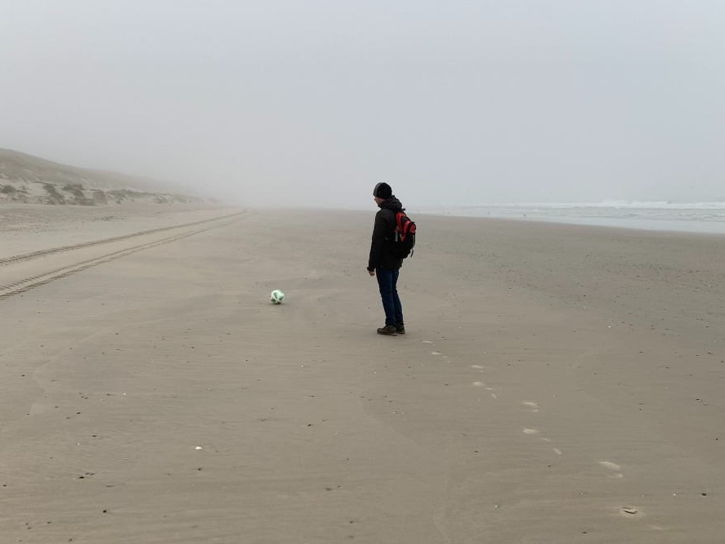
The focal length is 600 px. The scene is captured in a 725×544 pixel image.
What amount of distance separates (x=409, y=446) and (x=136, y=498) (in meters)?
1.61

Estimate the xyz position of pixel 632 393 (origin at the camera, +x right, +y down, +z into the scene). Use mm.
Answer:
(2192, 990, 4855)

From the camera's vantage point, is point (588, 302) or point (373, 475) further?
point (588, 302)

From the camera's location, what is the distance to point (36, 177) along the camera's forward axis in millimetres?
66187

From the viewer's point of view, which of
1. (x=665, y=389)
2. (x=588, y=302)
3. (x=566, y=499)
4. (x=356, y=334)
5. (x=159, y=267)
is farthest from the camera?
(x=159, y=267)

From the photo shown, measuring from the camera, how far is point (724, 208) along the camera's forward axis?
152 feet

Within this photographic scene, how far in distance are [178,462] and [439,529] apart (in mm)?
1535

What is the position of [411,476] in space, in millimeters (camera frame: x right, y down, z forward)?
(272, 1133, 3310)

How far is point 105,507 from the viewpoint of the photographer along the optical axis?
2.89 m

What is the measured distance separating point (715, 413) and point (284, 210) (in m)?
50.5

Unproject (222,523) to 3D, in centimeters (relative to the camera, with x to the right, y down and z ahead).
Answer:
(-65, 118, 279)

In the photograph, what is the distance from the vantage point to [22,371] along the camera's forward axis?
4.87 m

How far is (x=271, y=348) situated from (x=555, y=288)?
5.89 metres

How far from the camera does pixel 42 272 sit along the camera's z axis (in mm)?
10231

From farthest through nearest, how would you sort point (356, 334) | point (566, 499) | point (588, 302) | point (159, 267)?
point (159, 267) → point (588, 302) → point (356, 334) → point (566, 499)

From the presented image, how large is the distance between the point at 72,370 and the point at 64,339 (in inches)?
44.8

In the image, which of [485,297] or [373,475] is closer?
[373,475]

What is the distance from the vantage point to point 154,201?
183 feet

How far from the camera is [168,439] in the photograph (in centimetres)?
371

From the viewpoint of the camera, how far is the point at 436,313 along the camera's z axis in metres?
8.11

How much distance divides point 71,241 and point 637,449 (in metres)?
15.7

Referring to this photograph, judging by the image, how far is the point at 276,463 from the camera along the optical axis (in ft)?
11.2

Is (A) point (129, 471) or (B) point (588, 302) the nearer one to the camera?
(A) point (129, 471)
